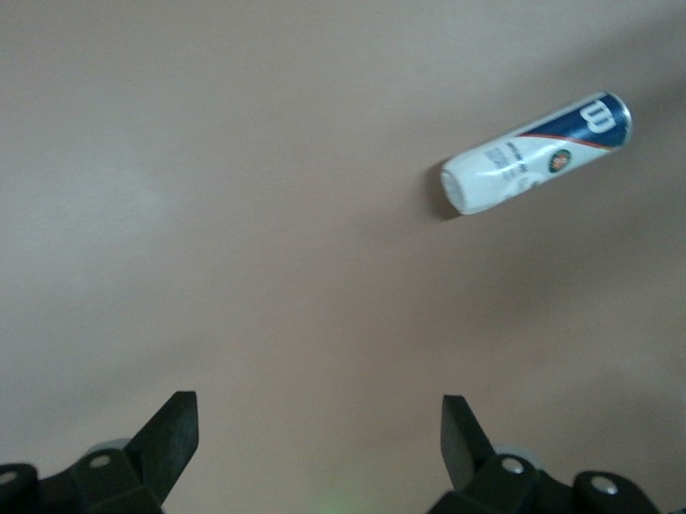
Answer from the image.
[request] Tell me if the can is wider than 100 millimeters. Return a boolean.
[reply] False
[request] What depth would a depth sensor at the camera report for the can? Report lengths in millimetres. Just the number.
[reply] 474
